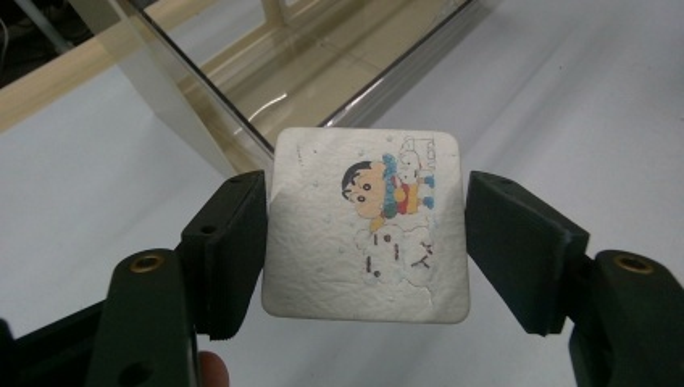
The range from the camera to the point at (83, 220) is 22 cm.
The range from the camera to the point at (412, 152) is 10 cm.
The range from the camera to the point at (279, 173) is 9 cm.
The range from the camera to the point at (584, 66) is 26 cm.
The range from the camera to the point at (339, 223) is 9 cm.
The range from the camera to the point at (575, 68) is 26 cm.
